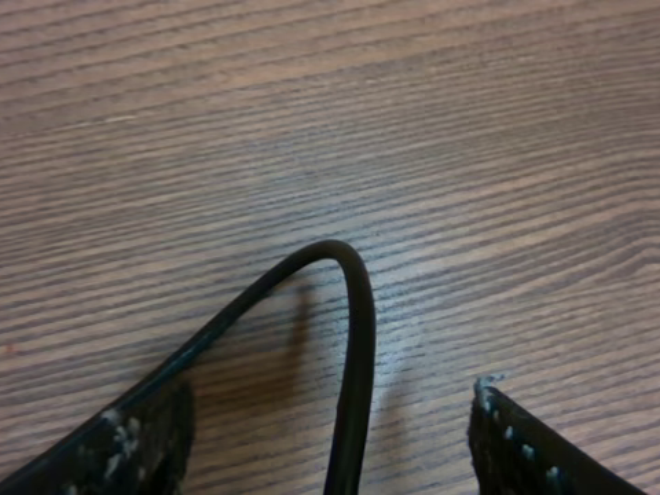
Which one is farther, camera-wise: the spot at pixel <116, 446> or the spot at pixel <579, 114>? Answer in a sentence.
The spot at pixel <579, 114> sits farther back.
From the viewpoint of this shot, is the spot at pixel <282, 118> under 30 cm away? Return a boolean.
True
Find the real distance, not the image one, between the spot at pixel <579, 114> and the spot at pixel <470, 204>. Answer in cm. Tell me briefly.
About 6.1 cm apart.
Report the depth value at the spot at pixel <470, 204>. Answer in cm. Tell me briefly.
Around 16.1 cm.
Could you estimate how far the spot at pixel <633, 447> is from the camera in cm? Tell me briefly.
Roughly 14.3 cm from the viewpoint.
